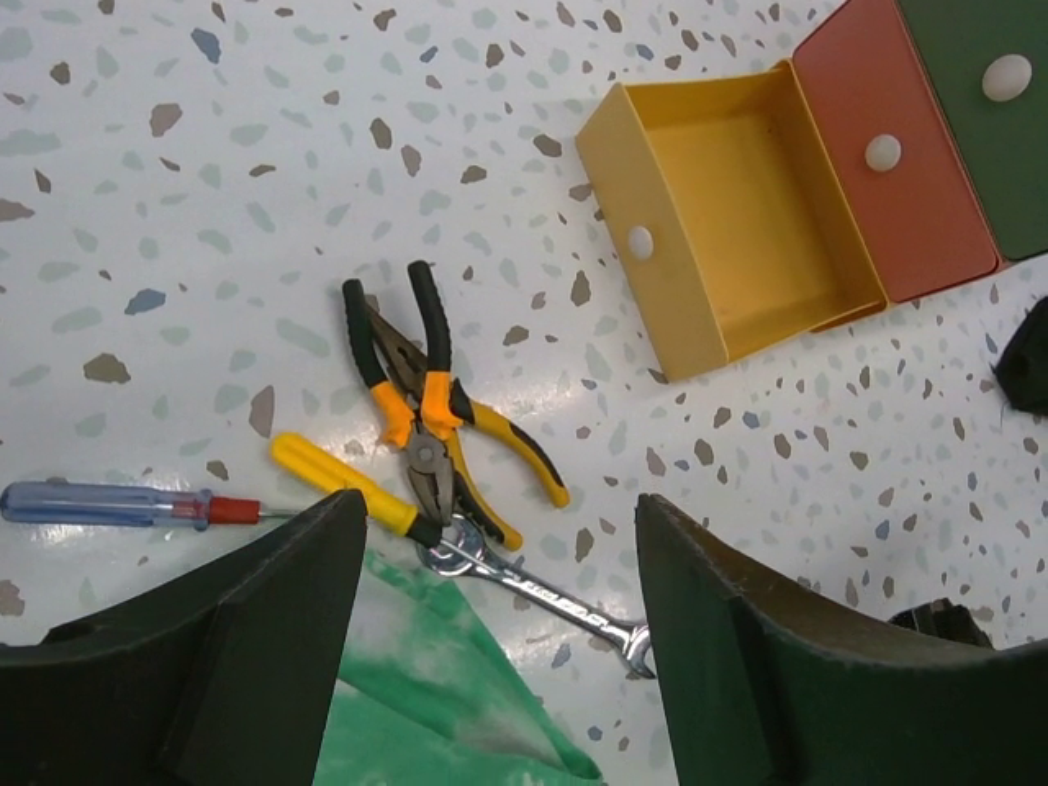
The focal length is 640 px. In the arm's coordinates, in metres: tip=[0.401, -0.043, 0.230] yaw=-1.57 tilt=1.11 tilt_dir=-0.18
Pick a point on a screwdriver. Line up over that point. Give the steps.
Screwdriver: at (35, 500)
Going straight down, the gripper lands at: (373, 530)
Offset right in the picture ≈ -0.148 m
Offset up in the picture ≈ 0.009 m
Picture right, in the arm's axes = (cos(yaw), sin(yaw)) = (cos(-1.57), sin(-1.57)) = (0.001, -1.000)
Picture up, in the arm's axes = (-sin(yaw), cos(yaw)) = (1.000, 0.001)
Move = offset right × picture right + offset up × picture up = -0.148 × (0.001, -1.000) + 0.009 × (1.000, 0.001) = (0.009, 0.148) m
Target = tip + move = (0.401, -0.043) + (0.009, 0.148) = (0.410, 0.105) m
Distance to move = √(0.009² + 0.148²) = 0.148 m
Lined up before moving (within 0.02 m)? 0.148 ≥ 0.02, so no
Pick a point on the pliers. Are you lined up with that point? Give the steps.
Pliers: at (442, 405)
Going straight down, the gripper lands at: (373, 530)
Offset right in the picture ≈ 0.029 m
Offset up in the picture ≈ 0.065 m
Picture right, in the arm's axes = (cos(yaw), sin(yaw)) = (cos(-1.57), sin(-1.57)) = (0.001, -1.000)
Picture up, in the arm's axes = (-sin(yaw), cos(yaw)) = (1.000, 0.001)
Move = offset right × picture right + offset up × picture up = 0.029 × (0.001, -1.000) + 0.065 × (1.000, 0.001) = (0.065, -0.029) m
Target = tip + move = (0.401, -0.043) + (0.065, -0.029) = (0.466, -0.072) m
Distance to move = √(0.065² + (-0.029)²) = 0.071 m
Lined up (within 0.02 m)? 0.071 ≥ 0.02, so no
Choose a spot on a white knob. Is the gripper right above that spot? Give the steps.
White knob: at (1006, 81)
Going straight down, the gripper lands at: (373, 530)
Offset right in the picture ≈ 0.279 m
Offset up in the picture ≈ 0.223 m
Picture right, in the arm's axes = (cos(yaw), sin(yaw)) = (cos(-1.57), sin(-1.57)) = (0.001, -1.000)
Picture up, in the arm's axes = (-sin(yaw), cos(yaw)) = (1.000, 0.001)
Move = offset right × picture right + offset up × picture up = 0.279 × (0.001, -1.000) + 0.223 × (1.000, 0.001) = (0.223, -0.279) m
Target = tip + move = (0.401, -0.043) + (0.223, -0.279) = (0.624, -0.322) m
Distance to move = √(0.223² + (-0.279)²) = 0.357 m
Lined up (within 0.02 m)? 0.357 ≥ 0.02, so no
